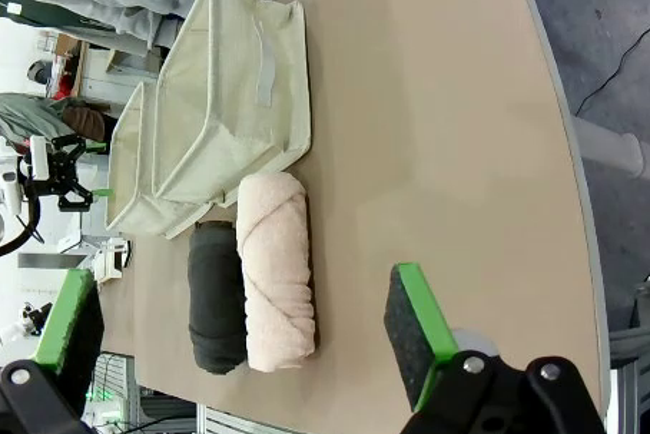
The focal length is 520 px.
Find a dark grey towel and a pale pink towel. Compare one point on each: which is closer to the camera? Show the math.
Dark grey towel: at (214, 300), depth ≈ 64.9 cm
Pale pink towel: at (278, 271), depth ≈ 52.6 cm
Depths: 52.6 < 64.9
Closer to the camera: pale pink towel
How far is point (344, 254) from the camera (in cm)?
51.4
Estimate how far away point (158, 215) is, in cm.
89.7
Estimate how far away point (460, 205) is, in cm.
38.5
